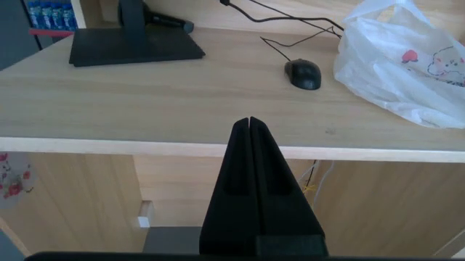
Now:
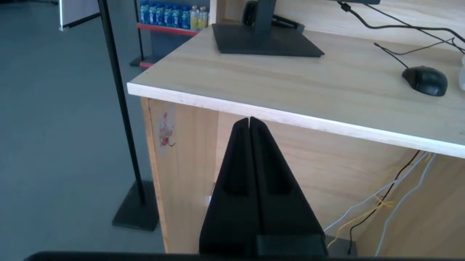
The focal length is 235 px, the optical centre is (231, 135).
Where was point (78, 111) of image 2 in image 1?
out of view
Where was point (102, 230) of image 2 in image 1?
out of view
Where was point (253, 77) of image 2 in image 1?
[91, 94]
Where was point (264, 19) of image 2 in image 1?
[132, 21]
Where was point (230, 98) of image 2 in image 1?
[30, 130]
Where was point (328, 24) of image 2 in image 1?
[216, 20]
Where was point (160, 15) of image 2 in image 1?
[55, 19]
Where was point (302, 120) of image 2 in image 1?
[117, 146]
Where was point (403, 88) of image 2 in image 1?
[270, 84]
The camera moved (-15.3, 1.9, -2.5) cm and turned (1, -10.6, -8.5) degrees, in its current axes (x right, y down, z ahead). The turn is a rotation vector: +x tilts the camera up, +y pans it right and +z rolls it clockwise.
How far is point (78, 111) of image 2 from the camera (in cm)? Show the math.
Same point in image 1: out of view, so can't triangulate
Depth by eye ≈ 166.4 cm
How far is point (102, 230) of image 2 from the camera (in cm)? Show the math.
Same point in image 1: out of view, so can't triangulate
Depth by eye ≈ 108.3 cm
